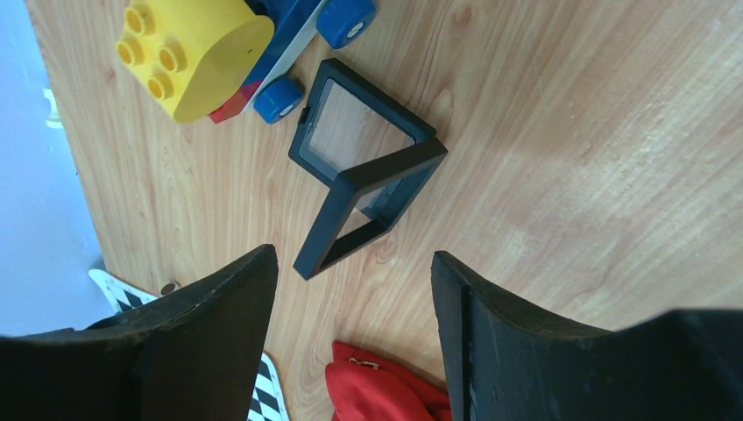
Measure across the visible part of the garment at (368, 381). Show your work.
True size ≈ 8.3 cm
Edge pixels: (326, 381), (428, 381)
Size in the image = 428 - 326 = 102 px
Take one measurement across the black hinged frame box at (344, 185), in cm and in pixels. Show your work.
True size ≈ 7.9 cm
Edge pixels: (290, 146), (395, 222)
Size in the image = √((395 - 290)² + (222 - 146)²) = 130 px
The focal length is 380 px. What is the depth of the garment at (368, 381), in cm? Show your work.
Depth = focal length · true size / size in the image = 380 · 8.3 / 102 = 30.9 cm
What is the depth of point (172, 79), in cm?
13.8
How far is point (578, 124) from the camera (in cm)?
16.1
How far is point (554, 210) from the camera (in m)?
0.186
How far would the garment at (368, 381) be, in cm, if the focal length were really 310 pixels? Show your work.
Depth = focal length · true size / size in the image = 310 · 8.3 / 102 = 25.2 cm
